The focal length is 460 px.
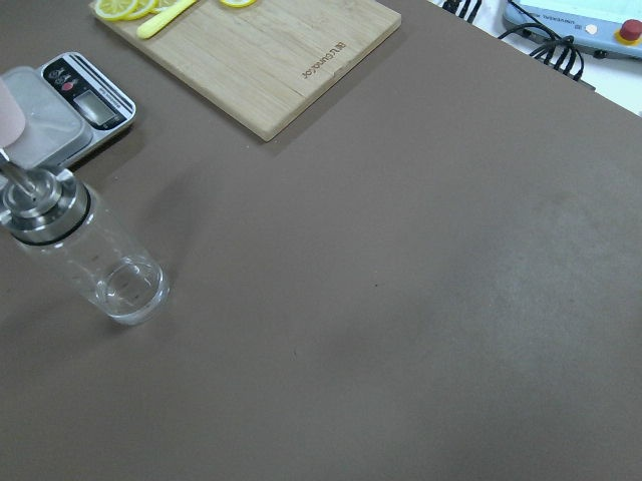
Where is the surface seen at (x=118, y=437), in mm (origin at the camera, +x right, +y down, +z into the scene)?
(-166, 163, 379)

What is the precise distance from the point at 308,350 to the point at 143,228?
0.208 metres

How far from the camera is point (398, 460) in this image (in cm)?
36.3

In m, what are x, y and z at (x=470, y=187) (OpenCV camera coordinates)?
(0.151, -0.052, 0.472)

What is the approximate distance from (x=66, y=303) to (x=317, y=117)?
1.043 ft

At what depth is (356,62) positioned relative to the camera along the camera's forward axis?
54.7cm

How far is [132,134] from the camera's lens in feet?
1.709

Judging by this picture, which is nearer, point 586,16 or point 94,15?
point 94,15

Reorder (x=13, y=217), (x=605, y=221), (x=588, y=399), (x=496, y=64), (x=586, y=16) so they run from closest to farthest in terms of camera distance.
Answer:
(x=13, y=217)
(x=588, y=399)
(x=605, y=221)
(x=496, y=64)
(x=586, y=16)

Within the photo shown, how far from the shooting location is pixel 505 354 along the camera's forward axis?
396 millimetres

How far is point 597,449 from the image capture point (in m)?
0.361

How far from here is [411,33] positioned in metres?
0.576

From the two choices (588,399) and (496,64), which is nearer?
(588,399)

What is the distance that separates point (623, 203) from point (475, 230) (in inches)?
5.94

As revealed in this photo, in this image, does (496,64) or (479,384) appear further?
(496,64)

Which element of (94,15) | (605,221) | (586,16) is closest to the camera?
(605,221)

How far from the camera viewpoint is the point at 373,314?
0.417 metres

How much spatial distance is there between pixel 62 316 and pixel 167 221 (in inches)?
5.04

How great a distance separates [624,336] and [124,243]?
420mm

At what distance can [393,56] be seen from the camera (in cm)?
55.9

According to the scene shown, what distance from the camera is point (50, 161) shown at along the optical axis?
469 mm

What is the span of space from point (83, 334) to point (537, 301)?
0.410m

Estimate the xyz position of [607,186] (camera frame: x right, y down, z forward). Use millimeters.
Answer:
(287, -53, 466)
